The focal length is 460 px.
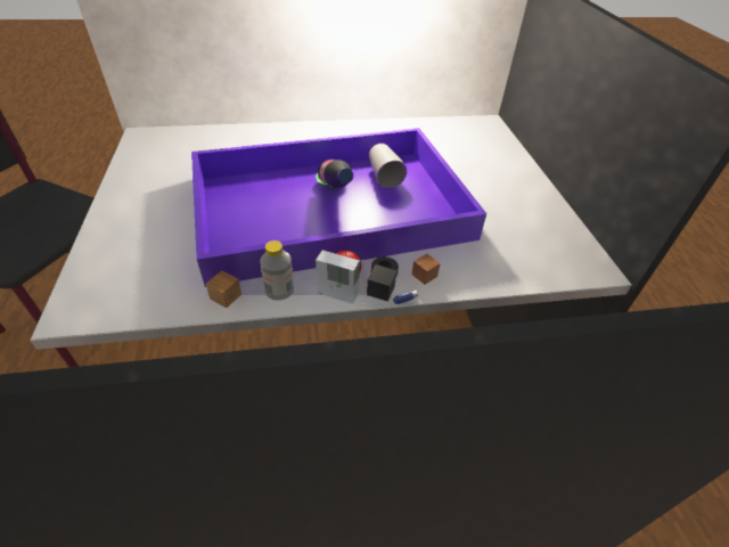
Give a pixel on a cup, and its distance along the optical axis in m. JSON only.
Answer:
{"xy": [390, 171], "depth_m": 1.193}

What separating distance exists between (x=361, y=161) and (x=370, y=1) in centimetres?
41.3

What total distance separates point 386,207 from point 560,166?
46.7 centimetres

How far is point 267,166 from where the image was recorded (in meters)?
1.19

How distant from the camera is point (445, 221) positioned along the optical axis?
96.2 cm

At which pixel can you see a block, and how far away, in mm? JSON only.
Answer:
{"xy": [425, 268], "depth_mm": 905}

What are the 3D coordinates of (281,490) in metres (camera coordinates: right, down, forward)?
(-0.100, 0.262, 0.552)

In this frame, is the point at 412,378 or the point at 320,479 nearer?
the point at 412,378

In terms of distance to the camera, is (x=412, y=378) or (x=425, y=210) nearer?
(x=412, y=378)

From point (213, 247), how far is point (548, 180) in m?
0.87

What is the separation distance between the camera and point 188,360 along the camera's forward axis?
0.37m

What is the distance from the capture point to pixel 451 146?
4.378ft

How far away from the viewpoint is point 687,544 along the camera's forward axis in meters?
1.33

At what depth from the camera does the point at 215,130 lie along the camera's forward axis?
1348 mm

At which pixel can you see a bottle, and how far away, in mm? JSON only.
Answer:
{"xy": [277, 271], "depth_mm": 827}

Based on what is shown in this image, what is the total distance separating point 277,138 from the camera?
4.358ft

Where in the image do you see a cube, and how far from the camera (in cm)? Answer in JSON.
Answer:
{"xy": [381, 283], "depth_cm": 86.2}

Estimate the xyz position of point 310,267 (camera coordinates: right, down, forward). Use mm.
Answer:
(-112, -13, 942)

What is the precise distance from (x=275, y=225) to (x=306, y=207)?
9.5cm

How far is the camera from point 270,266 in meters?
0.82

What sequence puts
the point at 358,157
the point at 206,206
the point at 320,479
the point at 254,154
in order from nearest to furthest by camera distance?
the point at 320,479, the point at 206,206, the point at 254,154, the point at 358,157
